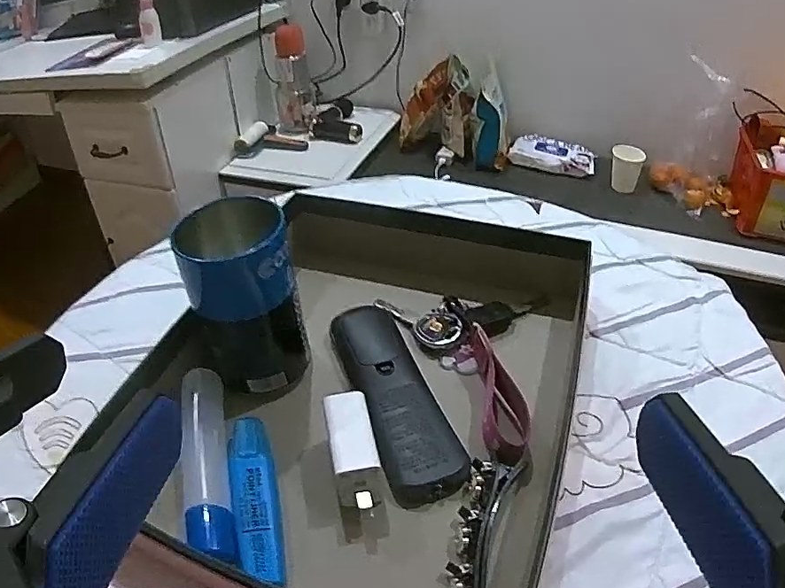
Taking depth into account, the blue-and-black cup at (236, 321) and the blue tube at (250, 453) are 0.072 metres apart.
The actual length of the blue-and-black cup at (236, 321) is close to 0.117 metres.
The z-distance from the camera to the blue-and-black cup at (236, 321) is 0.283 metres.
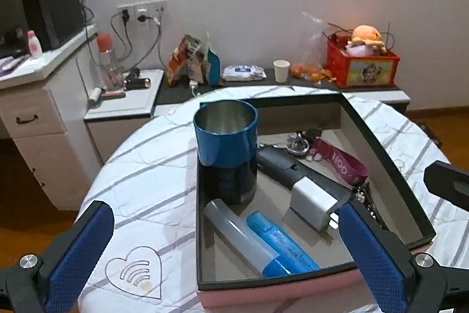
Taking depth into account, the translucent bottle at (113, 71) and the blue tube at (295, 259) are 1.121 metres apart.
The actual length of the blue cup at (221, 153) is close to 0.110 metres.
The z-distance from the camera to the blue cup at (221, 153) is 0.264 metres.
